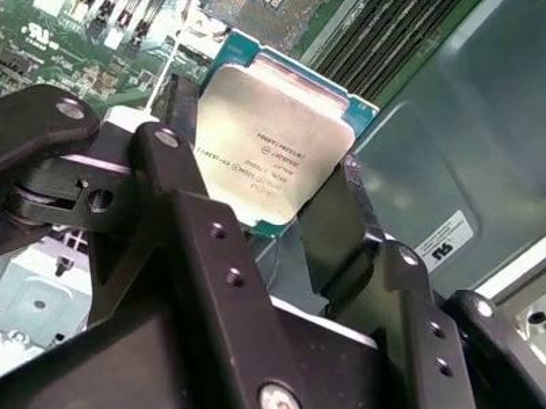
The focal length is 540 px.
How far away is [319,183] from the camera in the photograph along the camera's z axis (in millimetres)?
154

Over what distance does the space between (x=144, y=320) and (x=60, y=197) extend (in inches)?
1.54

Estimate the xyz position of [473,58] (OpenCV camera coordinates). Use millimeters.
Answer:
(97, -71, 267)

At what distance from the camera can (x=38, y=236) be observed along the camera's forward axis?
0.097m

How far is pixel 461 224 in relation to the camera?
22.2 cm

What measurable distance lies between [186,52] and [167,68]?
0.014m

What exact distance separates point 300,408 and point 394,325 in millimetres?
38

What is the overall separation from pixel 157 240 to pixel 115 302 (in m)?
0.017

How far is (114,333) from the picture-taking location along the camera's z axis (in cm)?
6.8

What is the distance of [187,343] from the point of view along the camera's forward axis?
71 mm

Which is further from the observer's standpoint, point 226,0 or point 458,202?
point 226,0

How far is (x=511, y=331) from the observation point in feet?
0.382

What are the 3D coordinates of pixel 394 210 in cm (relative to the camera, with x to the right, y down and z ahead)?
(5.7, 0.3, 26.4)

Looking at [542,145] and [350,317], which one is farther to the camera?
[542,145]

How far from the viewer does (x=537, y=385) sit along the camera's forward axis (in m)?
0.101

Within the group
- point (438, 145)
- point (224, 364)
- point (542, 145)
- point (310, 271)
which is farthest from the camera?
point (438, 145)

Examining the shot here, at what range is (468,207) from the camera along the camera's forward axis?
0.224 m

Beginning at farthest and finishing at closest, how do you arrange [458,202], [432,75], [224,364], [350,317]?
[432,75] → [458,202] → [350,317] → [224,364]

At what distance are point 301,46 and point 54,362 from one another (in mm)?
248

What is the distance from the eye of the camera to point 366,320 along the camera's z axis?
0.111 meters

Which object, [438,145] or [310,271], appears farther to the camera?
[438,145]

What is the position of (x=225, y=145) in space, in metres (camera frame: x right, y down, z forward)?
(-0.013, -0.016, 0.143)
